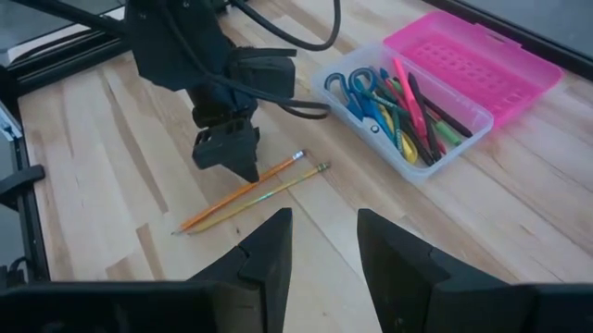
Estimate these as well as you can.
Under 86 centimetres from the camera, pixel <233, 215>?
yep

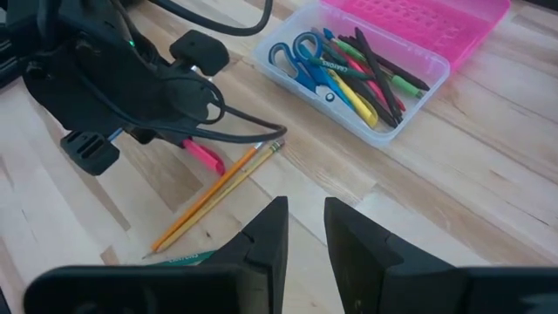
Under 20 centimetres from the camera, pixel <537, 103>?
nope

